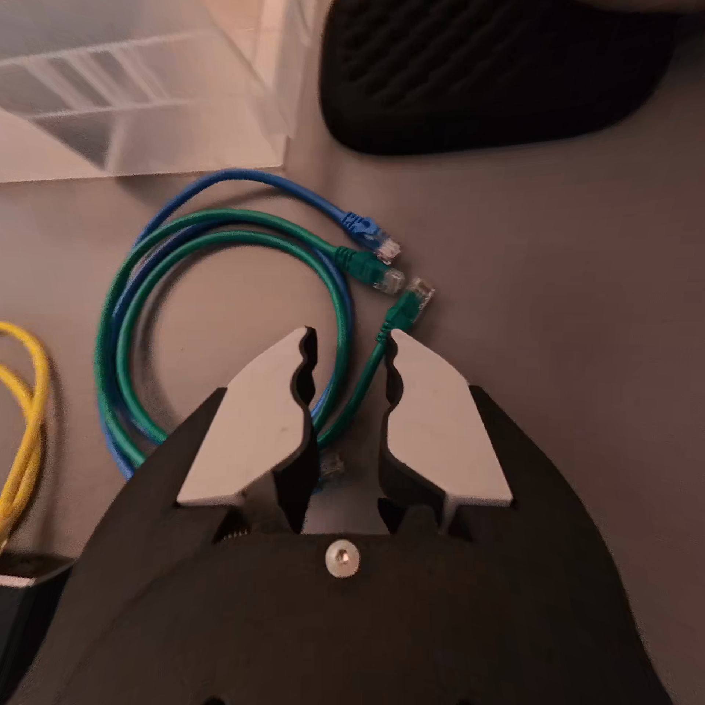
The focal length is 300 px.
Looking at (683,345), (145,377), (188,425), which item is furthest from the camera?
(145,377)

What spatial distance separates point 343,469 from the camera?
0.148 meters

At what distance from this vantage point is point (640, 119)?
0.510ft

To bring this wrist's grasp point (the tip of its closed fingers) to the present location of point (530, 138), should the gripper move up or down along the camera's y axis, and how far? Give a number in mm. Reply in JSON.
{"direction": "up", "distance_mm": 108}

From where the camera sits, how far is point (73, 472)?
181mm

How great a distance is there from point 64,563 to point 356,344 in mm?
205

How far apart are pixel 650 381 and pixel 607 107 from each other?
138 mm

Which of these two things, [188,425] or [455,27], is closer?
[188,425]

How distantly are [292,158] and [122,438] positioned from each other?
0.636 feet

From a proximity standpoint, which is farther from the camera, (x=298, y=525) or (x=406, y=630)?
(x=298, y=525)

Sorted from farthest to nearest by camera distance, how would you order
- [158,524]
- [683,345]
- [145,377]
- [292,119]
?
[145,377] > [292,119] > [683,345] > [158,524]

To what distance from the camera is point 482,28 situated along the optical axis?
6.26 inches

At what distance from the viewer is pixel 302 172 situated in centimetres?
18.7

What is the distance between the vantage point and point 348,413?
14.8cm

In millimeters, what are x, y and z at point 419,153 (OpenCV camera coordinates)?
(39, -118, 175)

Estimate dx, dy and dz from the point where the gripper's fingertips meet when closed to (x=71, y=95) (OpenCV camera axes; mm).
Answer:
(-138, -117, 2)

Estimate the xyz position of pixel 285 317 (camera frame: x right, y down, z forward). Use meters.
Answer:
(-0.039, -0.021, 0.174)

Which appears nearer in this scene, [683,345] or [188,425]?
[188,425]

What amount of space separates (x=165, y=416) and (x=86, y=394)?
61 mm

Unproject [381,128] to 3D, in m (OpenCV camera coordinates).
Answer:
(0.016, -0.126, 0.166)

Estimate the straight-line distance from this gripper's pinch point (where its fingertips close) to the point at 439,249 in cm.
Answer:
7.1

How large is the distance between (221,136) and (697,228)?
0.250 m

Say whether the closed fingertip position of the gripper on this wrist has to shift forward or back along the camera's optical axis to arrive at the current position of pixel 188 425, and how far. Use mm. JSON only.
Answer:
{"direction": "back", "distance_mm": 64}

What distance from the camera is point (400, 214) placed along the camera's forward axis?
0.172 metres

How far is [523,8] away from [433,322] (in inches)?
6.78

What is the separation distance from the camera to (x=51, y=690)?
0.132ft

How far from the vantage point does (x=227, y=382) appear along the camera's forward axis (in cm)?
17.4
